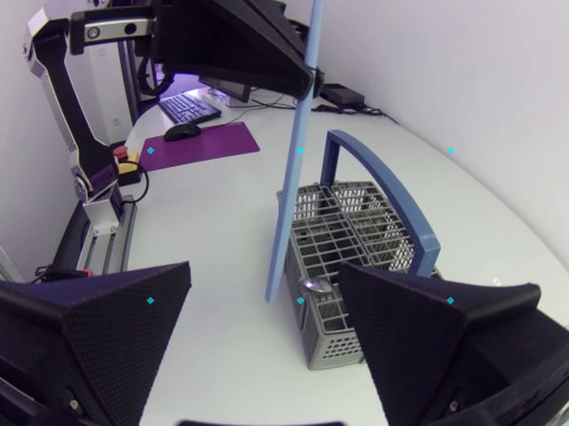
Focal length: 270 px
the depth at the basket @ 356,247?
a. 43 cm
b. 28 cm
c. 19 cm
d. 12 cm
b
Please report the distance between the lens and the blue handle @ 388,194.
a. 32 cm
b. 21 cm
b
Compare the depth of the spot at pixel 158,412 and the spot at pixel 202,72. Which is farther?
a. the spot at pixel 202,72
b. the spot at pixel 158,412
b
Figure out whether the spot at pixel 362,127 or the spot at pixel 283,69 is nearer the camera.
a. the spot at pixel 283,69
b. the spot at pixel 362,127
a
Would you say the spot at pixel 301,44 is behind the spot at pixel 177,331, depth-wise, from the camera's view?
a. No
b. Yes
a
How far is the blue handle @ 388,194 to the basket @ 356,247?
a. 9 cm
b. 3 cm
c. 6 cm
a
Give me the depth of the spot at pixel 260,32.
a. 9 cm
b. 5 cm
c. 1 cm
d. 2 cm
a
